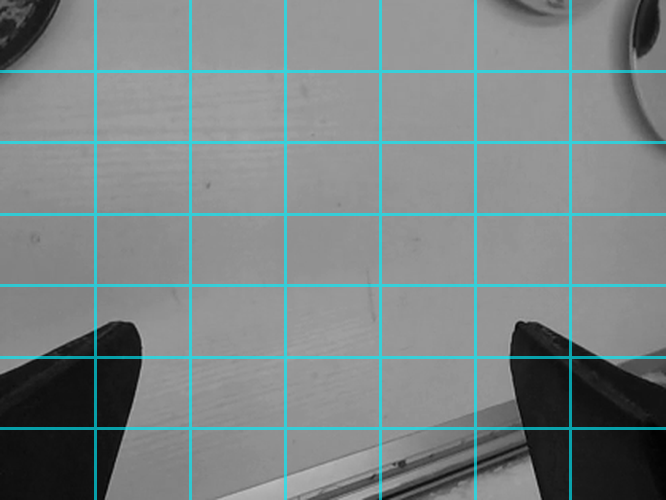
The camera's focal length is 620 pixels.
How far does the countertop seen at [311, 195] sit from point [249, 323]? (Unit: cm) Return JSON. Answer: {"estimate_cm": 7.9}
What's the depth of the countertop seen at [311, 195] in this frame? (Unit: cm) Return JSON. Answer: {"estimate_cm": 34.7}
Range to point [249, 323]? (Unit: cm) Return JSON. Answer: {"estimate_cm": 33.1}
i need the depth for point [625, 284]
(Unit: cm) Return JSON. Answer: {"estimate_cm": 45.2}
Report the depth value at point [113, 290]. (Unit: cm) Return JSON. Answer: {"estimate_cm": 30.2}
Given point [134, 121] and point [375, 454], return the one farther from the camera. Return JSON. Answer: {"estimate": "point [375, 454]"}
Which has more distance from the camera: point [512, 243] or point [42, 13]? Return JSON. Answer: {"estimate": "point [512, 243]"}
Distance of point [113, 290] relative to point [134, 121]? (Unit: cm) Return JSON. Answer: {"estimate_cm": 8.3}
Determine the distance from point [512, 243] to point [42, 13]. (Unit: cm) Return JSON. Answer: {"estimate_cm": 29.6}
